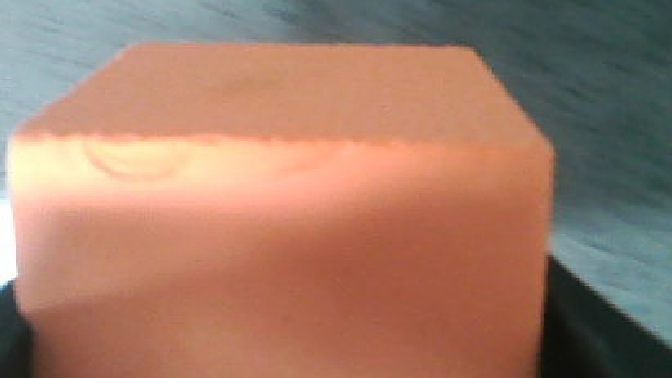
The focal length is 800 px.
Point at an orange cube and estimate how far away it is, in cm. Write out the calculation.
Position in the image: (282, 241)
Opposite edges: (18, 263), (545, 263)
Span in the image = 545 - 18 = 527 px
Physical span: about 5.8 cm
Distance = focal length * physical span / span in the image = 800 * 5.8 / 527 = 8.8 cm
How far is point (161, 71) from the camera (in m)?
0.12
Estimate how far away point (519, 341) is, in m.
0.09
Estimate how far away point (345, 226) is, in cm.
8.8
